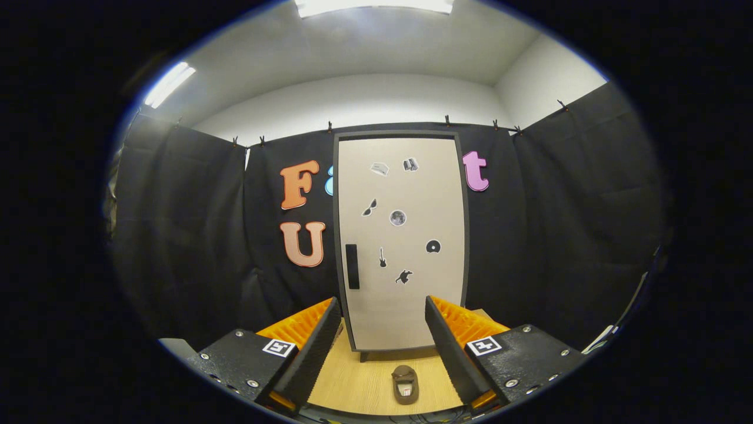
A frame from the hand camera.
Q: For the shoe cabinet door, is its width over 50 cm? Reply YES or NO.
A: NO
